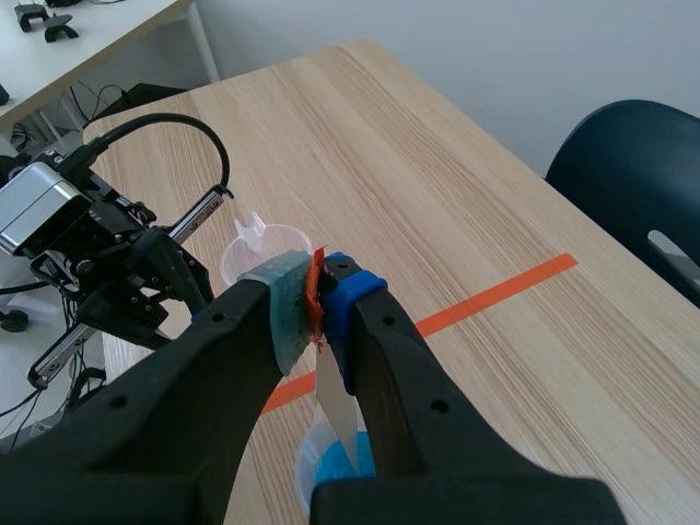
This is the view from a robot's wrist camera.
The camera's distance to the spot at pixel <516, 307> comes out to 468 mm.
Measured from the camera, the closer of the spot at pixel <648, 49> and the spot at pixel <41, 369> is the spot at pixel <41, 369>.
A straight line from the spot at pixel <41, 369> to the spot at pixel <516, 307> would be 424 mm long.
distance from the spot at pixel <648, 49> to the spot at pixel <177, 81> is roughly 1327 mm
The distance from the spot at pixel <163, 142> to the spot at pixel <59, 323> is 1086 mm.
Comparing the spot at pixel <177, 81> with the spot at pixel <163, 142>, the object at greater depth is the spot at pixel <177, 81>.
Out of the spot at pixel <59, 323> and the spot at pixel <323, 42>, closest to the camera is the spot at pixel <323, 42>.
